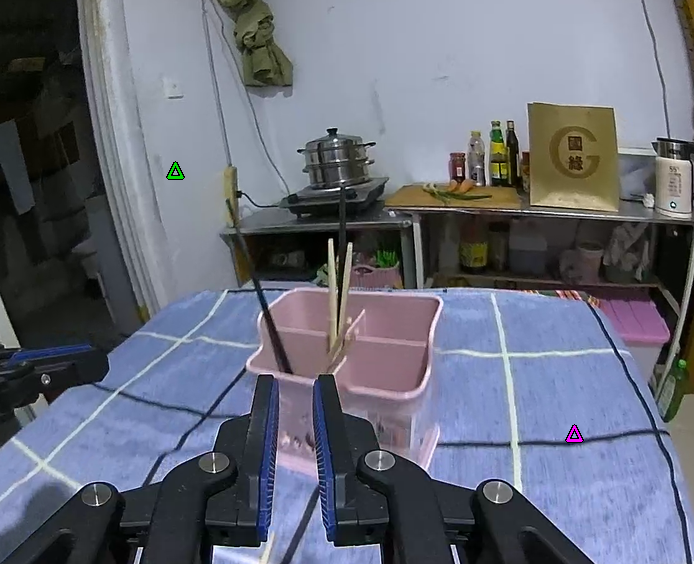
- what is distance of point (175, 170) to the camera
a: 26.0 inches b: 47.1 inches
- b
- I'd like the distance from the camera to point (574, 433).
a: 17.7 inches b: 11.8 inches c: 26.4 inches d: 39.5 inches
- b
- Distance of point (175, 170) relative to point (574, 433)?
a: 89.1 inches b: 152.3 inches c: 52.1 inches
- c
